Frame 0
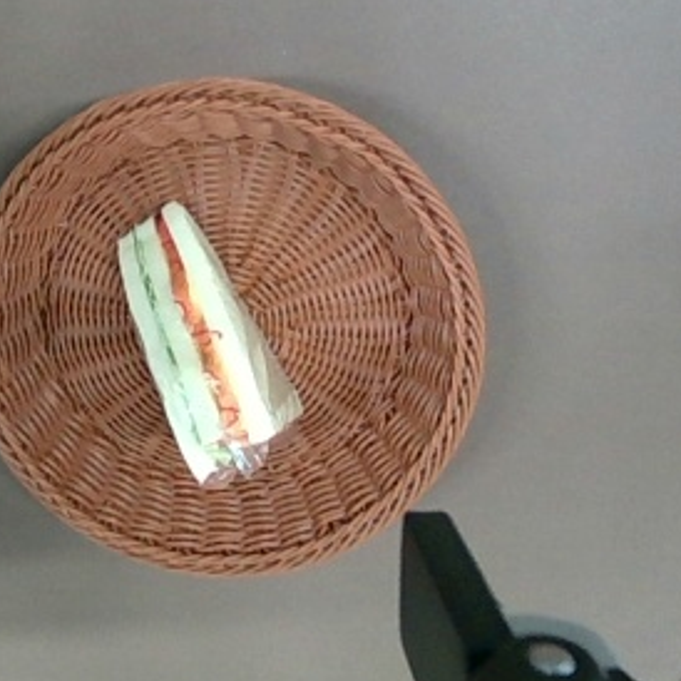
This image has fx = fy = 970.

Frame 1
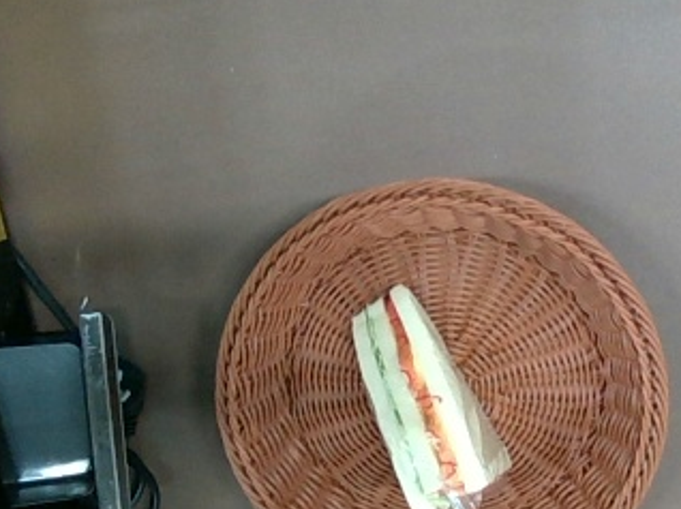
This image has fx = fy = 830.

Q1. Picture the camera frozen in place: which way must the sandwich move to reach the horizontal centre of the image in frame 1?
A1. left

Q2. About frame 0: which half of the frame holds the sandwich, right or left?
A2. left

